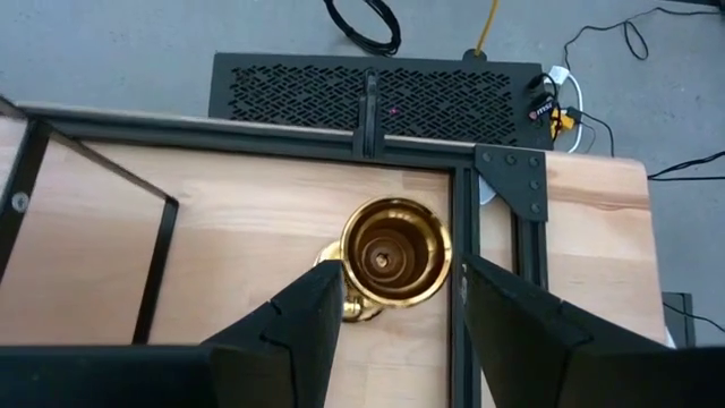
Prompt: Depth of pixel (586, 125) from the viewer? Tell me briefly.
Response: Close to 1.303 metres.

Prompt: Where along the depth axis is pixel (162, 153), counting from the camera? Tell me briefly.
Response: Close to 0.311 metres.

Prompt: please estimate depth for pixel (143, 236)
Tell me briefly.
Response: 0.286 metres, roughly.

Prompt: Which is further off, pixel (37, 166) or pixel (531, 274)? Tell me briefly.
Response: Pixel (531, 274).

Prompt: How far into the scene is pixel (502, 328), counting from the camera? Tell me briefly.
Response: The depth is 0.078 metres.

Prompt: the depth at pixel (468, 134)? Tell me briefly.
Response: Its depth is about 0.651 metres.

